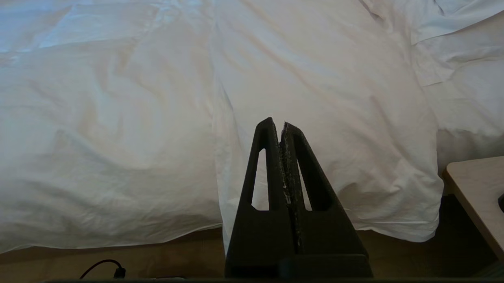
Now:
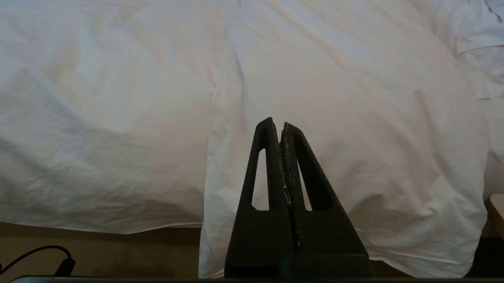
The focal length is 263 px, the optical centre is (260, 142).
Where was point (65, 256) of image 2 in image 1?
[116, 266]
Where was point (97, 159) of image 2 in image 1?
[132, 191]
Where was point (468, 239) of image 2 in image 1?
[430, 203]
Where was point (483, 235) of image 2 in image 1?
[445, 195]
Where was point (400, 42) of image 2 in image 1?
[355, 54]
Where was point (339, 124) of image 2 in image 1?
[313, 134]
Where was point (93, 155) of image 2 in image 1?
[128, 189]
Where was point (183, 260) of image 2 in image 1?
[211, 252]
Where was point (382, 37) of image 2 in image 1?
[340, 52]
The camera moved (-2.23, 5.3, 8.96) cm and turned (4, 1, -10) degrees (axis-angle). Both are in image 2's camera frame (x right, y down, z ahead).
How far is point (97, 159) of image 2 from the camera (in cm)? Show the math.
Same point in image 1: (132, 191)
Lens distortion: small
With the camera's turn undone = (132, 191) rotated by (-4, -1, 10) degrees = (116, 187)
Disparity in y = 187 - 159 = 28 px
Pixels from centre = 187 - 142 = 45 px
Depth = (focal length · move down - pixels from centre · move ahead) / disparity = (263 · 5.3 - 45 · 8.96) / 28 = (1393.9 - 403.2) / 28 = 990.7 / 28 = 35.4 cm
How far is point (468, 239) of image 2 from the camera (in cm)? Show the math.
Same point in image 1: (430, 203)
Lens distortion: small
With the camera's turn undone = (430, 203) rotated by (-4, -1, 10) degrees = (412, 251)
Disparity in x = 412 - 468 = -56 px
Pixels from centre = 412 - 260 = 152 px
Depth = (focal length · move right - pixels from centre · move ahead) / disparity = (263 · (-2.23) - 152 · 8.96) / (-56) = (-586.49 - 1361.92) / (-56) = -1948.41 / (-56) = 34.8 cm
